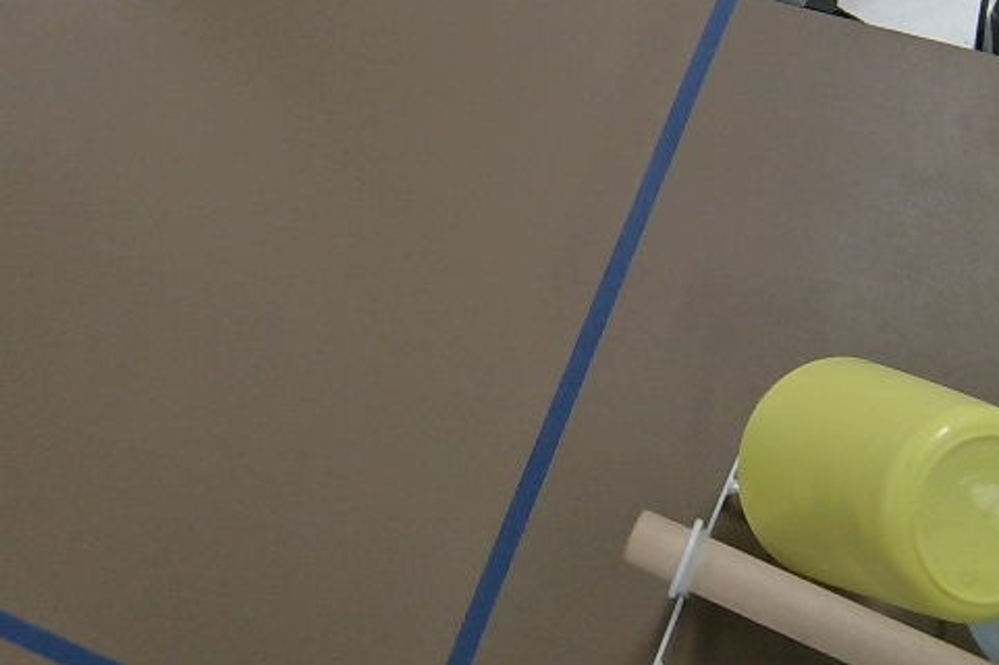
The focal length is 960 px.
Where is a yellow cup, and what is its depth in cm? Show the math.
Location: (902, 487)
Endpoints: (869, 595), (939, 386)
Size in the image = sqrt((939 - 869)^2 + (595 - 386)^2) = 220 px
True size ≈ 6.0 cm
Distance = focal length * true size / size in the image = 960 * 6.0 / 220 = 26.2 cm
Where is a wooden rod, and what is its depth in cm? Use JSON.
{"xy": [881, 653], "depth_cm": 22.2}
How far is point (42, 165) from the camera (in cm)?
49.2
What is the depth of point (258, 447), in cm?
43.2
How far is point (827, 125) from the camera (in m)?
0.462
